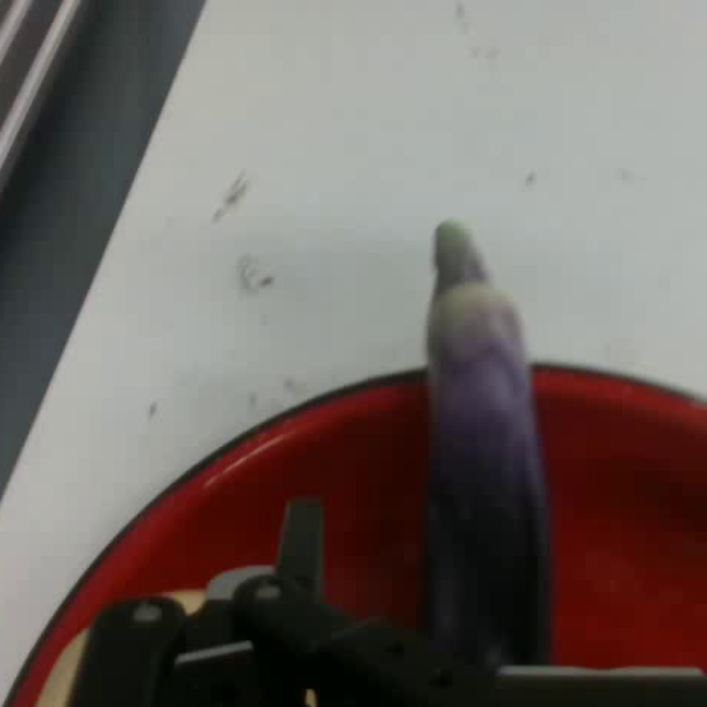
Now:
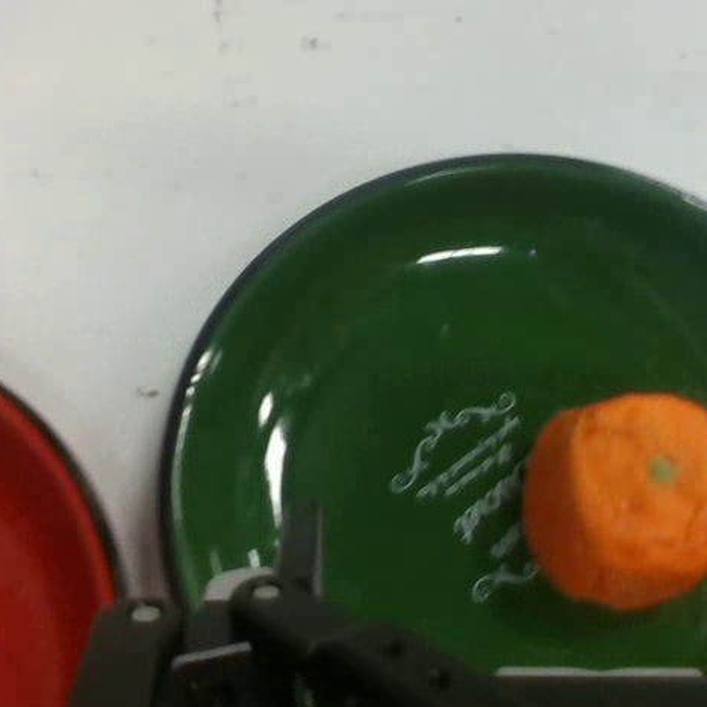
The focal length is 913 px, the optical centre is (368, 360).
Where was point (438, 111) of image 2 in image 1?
out of view
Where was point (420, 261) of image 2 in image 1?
out of view
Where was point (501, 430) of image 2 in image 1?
out of view
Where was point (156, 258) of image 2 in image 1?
out of view
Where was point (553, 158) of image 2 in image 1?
out of view
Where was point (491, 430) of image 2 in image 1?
out of view
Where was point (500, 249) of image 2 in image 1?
out of view
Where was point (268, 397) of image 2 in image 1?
out of view
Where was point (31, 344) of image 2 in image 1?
[682, 373]
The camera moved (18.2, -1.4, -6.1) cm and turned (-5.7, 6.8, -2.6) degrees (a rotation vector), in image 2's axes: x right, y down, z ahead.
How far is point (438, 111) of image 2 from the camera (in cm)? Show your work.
In image 1: out of view, so can't triangulate
Depth ≈ 36.4 cm
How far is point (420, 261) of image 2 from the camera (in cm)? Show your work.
In image 1: out of view, so can't triangulate
Depth ≈ 33.0 cm
